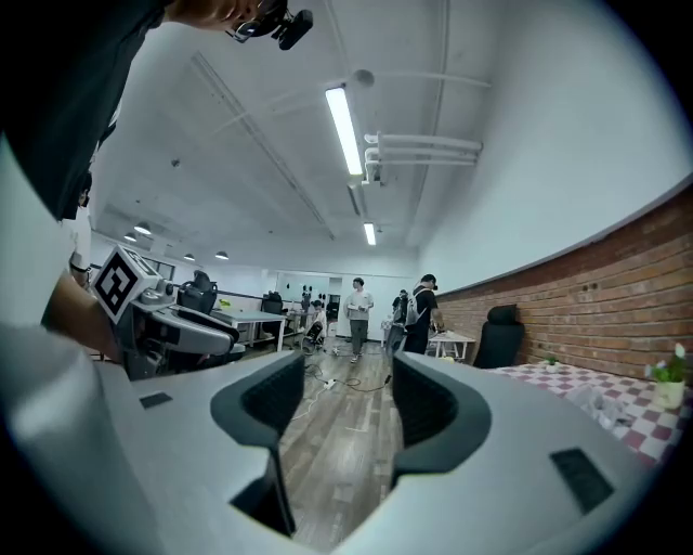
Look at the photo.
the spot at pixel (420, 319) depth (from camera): 6.2 ft
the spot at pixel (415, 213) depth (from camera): 10.9 ft
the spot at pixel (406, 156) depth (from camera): 5.7 ft
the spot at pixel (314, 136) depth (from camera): 6.5 ft
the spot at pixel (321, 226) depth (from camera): 15.6 ft
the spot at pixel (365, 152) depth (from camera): 5.5 ft
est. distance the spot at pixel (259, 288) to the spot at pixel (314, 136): 14.6 ft
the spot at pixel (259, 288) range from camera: 15.8 ft
